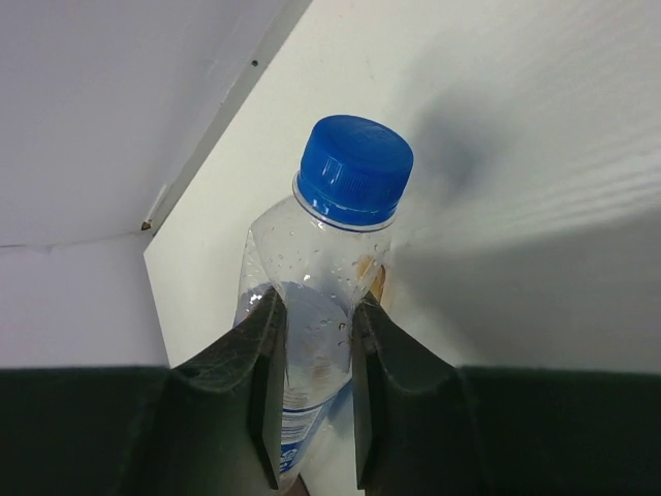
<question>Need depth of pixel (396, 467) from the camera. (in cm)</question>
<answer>6.3 cm</answer>
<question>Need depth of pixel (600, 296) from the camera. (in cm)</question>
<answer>9.8 cm</answer>
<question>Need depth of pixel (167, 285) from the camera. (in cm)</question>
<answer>52.9 cm</answer>
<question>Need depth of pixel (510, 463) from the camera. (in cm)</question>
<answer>2.9 cm</answer>
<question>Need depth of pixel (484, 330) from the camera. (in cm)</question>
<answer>12.8 cm</answer>
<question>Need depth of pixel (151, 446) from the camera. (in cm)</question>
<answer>4.1 cm</answer>
